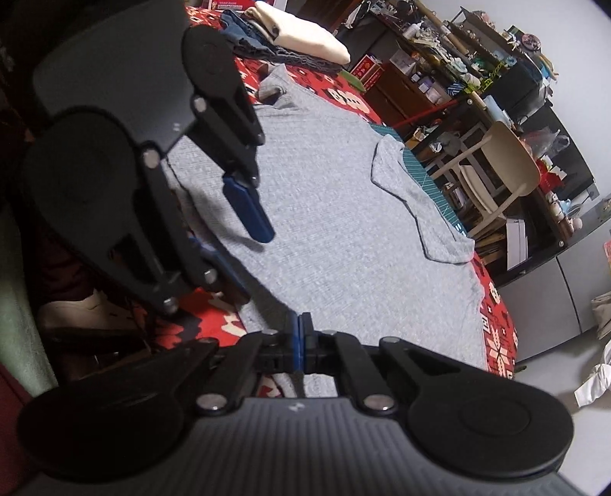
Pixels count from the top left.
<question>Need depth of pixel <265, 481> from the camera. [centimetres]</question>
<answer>Depth: 3.2 centimetres.</answer>
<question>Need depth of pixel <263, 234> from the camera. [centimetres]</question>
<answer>Depth: 18.3 centimetres.</answer>
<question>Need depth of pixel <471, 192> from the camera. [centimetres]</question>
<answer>Depth: 116.3 centimetres.</answer>
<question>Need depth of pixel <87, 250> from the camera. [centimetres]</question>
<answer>Depth: 7.1 centimetres.</answer>
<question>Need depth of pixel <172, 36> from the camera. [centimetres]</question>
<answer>Depth: 8.6 centimetres.</answer>
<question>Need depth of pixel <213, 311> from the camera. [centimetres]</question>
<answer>Depth: 17.6 centimetres.</answer>
